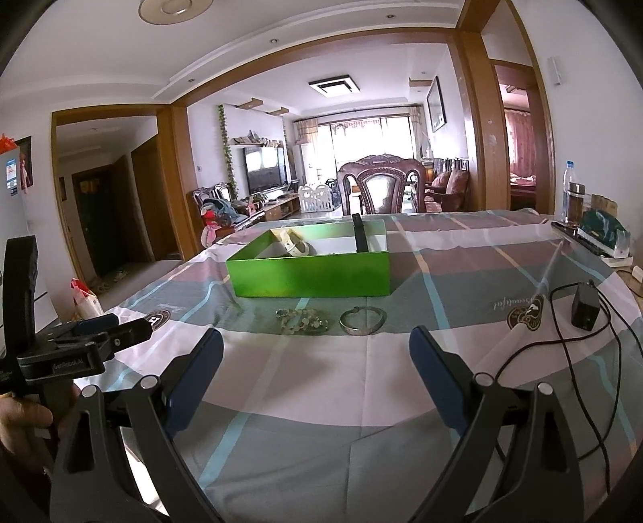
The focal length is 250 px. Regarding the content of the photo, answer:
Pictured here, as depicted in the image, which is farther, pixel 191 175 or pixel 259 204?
pixel 259 204

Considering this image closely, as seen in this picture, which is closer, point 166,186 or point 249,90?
point 166,186

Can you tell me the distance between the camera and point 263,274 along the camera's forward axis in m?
0.403

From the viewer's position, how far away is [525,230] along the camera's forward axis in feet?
1.721

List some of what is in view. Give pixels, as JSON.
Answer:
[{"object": "black power adapter", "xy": [585, 308]}]

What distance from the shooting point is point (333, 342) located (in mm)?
295

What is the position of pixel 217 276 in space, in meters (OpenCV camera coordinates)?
(-0.235, 0.034, 0.542)

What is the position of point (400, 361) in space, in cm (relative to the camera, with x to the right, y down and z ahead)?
(9.0, 10.9, 24.5)

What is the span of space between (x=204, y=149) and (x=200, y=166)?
326mm

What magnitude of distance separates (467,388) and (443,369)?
0.014 metres

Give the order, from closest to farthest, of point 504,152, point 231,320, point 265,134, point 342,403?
point 342,403
point 231,320
point 504,152
point 265,134

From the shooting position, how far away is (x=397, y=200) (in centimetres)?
113.6

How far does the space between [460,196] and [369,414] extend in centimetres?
278.2

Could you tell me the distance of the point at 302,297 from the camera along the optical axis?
40.7 cm

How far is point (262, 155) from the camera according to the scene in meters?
4.814

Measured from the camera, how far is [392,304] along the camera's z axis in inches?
13.79

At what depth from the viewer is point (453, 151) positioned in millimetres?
2966

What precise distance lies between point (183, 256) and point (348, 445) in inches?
149.49
